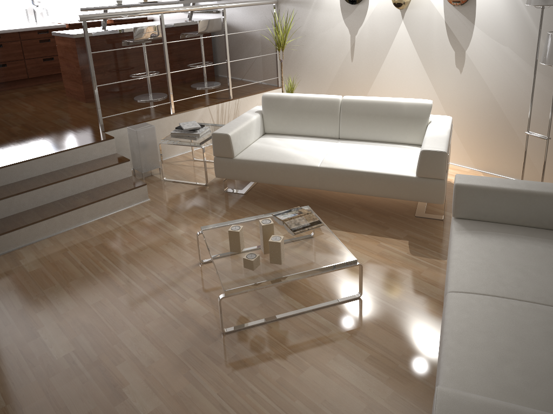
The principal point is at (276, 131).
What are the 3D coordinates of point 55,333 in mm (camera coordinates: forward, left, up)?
(2458, 1147, -1054)

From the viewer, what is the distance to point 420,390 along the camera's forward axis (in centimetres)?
202

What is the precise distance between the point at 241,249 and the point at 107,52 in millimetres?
3755

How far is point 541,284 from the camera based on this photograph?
2.03 meters

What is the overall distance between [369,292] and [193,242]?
1.26 meters

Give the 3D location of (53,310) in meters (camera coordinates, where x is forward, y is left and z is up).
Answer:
(2.64, 1.25, -1.00)

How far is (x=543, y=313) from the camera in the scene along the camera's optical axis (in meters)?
1.86

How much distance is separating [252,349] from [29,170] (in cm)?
245

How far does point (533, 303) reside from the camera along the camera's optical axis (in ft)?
6.29

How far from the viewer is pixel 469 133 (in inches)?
165

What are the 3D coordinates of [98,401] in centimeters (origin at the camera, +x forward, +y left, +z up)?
(204, 77, -117)

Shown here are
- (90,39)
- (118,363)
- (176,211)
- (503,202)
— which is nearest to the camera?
(118,363)

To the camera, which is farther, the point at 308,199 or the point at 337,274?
the point at 308,199

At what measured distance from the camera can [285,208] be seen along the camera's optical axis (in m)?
3.68

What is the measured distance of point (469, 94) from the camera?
4098 millimetres

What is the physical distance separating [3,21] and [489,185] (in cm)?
669

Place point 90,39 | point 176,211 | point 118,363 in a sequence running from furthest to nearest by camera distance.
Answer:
point 90,39
point 176,211
point 118,363

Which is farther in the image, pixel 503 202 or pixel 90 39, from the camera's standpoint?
pixel 90 39

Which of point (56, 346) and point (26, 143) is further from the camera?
point (26, 143)

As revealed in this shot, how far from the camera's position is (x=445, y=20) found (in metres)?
4.10

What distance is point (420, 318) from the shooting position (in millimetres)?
2438

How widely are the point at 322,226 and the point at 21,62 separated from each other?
5423 millimetres

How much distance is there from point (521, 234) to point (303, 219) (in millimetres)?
1187
